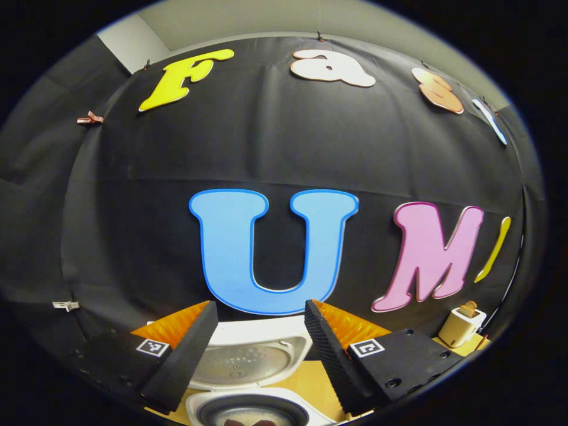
Question: What's the z-distance of the surface at (x=402, y=235) from the camera?
Answer: 13.3 inches

Question: What's the distance from my viewpoint to the surface at (x=281, y=158)?
Answer: 13.9 inches

Question: Looking at this photo, what's the depth of the surface at (x=324, y=122)?
Answer: 13.8 inches

Question: In this picture, how far from the camera is the surface at (x=357, y=246)?
Answer: 13.6 inches

Question: Say the depth of the surface at (x=249, y=218).
Answer: 13.8 inches

Question: Give an estimate of the distance between the surface at (x=362, y=246) and the surface at (x=402, y=235).
Answer: 3.8 inches

Question: What's the range from the camera to the surface at (x=362, y=246)?
Answer: 13.6 inches

